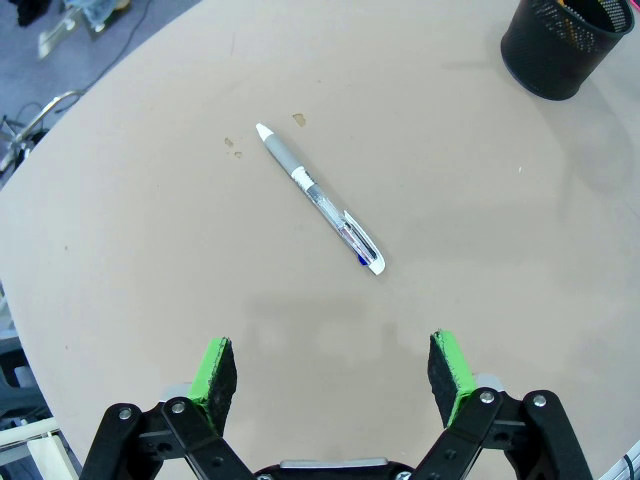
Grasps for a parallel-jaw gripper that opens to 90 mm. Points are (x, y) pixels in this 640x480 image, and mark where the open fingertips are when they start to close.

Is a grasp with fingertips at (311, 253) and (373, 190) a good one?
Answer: Yes

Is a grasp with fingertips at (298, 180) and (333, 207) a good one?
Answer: No

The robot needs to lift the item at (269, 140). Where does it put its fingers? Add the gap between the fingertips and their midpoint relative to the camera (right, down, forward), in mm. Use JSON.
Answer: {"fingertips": [[297, 209], [332, 179]], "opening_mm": 32, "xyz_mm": [-3, -36, 252]}

